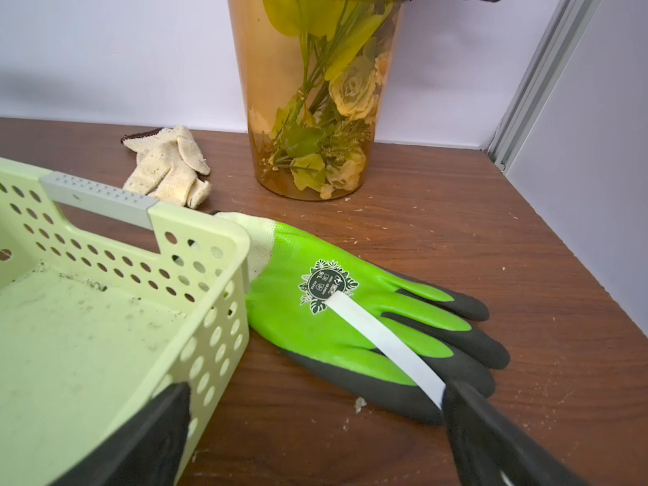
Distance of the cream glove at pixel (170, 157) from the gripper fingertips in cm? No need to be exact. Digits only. 31
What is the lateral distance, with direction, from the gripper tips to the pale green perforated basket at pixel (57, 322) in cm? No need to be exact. left by 18
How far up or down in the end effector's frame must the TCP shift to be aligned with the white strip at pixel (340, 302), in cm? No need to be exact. down by 3
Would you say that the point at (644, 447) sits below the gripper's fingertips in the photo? yes
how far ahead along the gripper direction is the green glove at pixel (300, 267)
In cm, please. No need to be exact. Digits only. 13
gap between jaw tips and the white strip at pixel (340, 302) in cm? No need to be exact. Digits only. 10
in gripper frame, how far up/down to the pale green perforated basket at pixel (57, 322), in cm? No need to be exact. down by 5
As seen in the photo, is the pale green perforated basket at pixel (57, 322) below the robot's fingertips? no
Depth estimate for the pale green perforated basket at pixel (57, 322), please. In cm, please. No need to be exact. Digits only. 19
